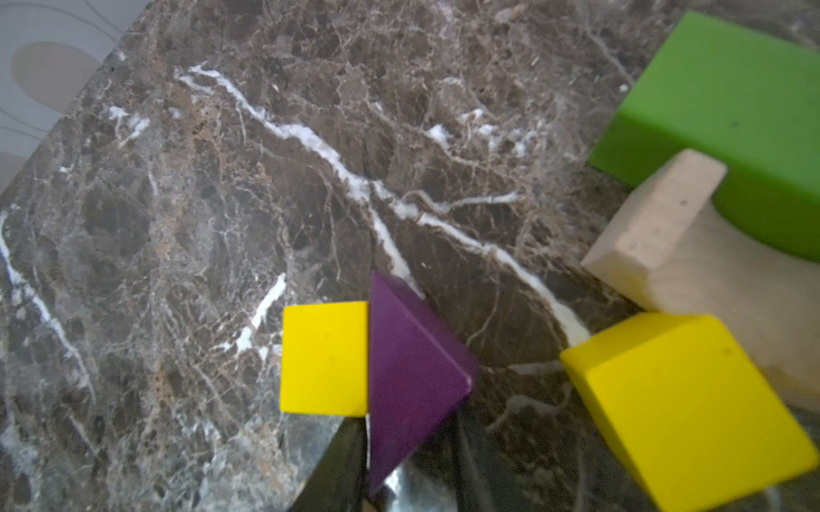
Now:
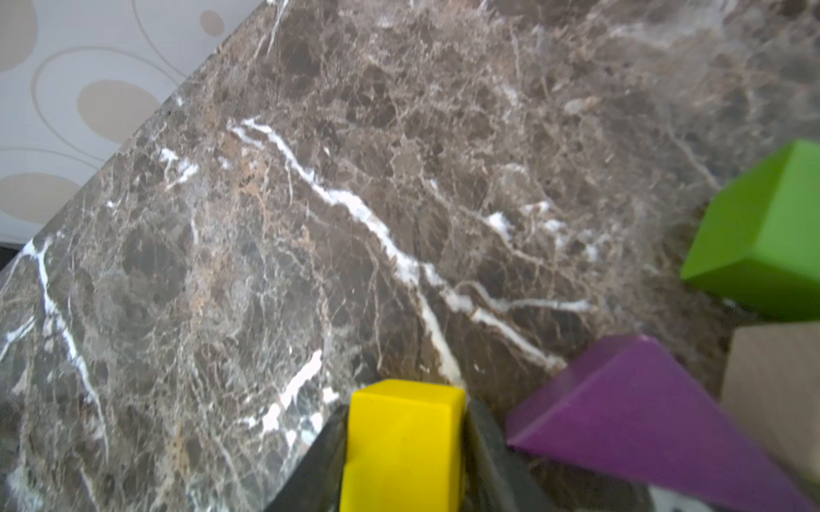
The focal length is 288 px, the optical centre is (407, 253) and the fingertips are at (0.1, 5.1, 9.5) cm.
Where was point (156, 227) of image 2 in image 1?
[114, 184]
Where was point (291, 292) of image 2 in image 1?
[252, 225]
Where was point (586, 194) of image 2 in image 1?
[514, 96]
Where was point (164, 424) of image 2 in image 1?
[144, 363]
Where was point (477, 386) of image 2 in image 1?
[425, 280]
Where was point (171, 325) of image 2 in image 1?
[140, 274]
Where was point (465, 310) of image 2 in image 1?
[412, 217]
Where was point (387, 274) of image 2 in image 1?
[340, 196]
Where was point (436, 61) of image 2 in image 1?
out of view
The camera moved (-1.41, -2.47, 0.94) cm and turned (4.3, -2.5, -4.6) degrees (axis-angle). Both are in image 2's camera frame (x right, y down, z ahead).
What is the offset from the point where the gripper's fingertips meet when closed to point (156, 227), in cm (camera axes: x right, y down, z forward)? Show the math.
Same point in image 1: (114, 184)
Lens distortion: small, but non-square pixels can throw off triangulation
Estimated depth ≈ 17.9 cm
Right of the camera ≈ -15.7 cm
Down from the camera ≈ -1.5 cm
From the fingertips = (right, down, depth) − fingertips = (-15.7, -1.5, 17.9) − (0.1, 5.1, 9.5) = (-15.8, -6.6, 8.4) cm
Is that point where the fingertips would close? no
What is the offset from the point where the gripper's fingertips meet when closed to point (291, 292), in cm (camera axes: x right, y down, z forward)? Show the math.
Same point in image 1: (252, 225)
Lens distortion: small, but non-square pixels can throw off triangulation
Estimated depth ≈ 13.5 cm
Right of the camera = (x − centre x) × depth / focal length = (291 − 407) × 13.5 / 288 = -5.4 cm
Down from the camera = (y − centre y) × depth / focal length = (292 − 253) × 13.5 / 288 = 1.8 cm
From the fingertips = (right, down, depth) − fingertips = (-5.4, 1.8, 13.5) − (0.1, 5.1, 9.5) = (-5.5, -3.3, 4.0) cm
Is that point where the fingertips would close? no
